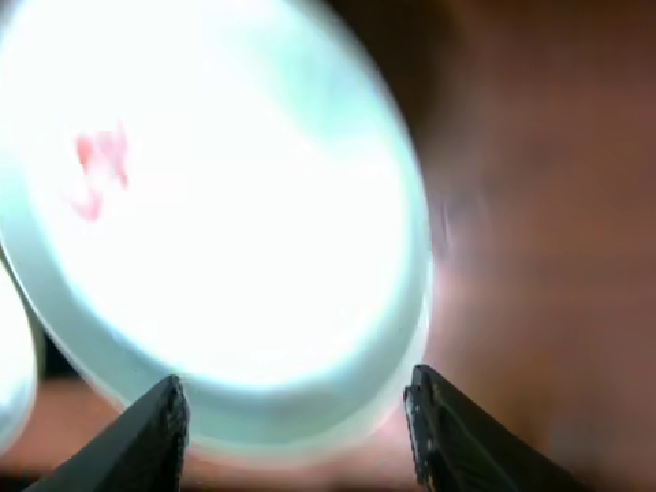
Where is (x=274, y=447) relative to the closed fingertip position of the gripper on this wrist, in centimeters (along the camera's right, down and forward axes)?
(-1.7, 6.2, 11.5)

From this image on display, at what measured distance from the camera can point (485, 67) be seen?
0.146m

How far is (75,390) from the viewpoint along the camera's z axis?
0.854 ft

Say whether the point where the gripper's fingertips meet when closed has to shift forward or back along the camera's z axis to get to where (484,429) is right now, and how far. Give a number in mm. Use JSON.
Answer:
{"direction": "back", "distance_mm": 26}

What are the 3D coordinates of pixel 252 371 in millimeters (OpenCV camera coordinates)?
(-37, 60, 210)

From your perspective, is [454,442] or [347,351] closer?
[454,442]

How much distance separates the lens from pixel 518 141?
156 millimetres

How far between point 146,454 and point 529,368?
0.584ft

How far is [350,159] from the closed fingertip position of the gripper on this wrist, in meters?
0.093

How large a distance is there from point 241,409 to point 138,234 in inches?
3.84

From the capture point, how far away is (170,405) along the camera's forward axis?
0.267 feet

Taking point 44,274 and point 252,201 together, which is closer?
point 252,201

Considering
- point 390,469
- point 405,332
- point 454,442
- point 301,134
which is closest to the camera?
point 454,442

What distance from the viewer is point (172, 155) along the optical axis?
165 millimetres

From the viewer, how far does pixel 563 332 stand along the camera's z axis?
191 mm

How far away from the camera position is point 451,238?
17.7cm

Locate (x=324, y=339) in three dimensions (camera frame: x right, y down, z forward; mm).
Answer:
(-2, 41, 194)

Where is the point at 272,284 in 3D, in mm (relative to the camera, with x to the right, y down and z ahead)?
(-24, 16, 186)

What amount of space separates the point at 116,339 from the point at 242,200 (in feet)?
0.362

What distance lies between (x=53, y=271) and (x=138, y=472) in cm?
17.4

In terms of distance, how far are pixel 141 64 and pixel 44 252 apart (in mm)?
108

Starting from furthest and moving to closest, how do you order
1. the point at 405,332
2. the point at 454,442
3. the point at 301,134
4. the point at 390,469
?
the point at 390,469, the point at 405,332, the point at 301,134, the point at 454,442

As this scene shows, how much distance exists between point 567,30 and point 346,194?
0.083 m

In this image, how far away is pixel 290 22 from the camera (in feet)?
0.461

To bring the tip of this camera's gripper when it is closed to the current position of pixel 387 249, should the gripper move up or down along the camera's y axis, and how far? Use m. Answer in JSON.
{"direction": "up", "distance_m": 0.033}

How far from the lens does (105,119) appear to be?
0.162 m

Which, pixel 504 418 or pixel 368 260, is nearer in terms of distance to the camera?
pixel 368 260
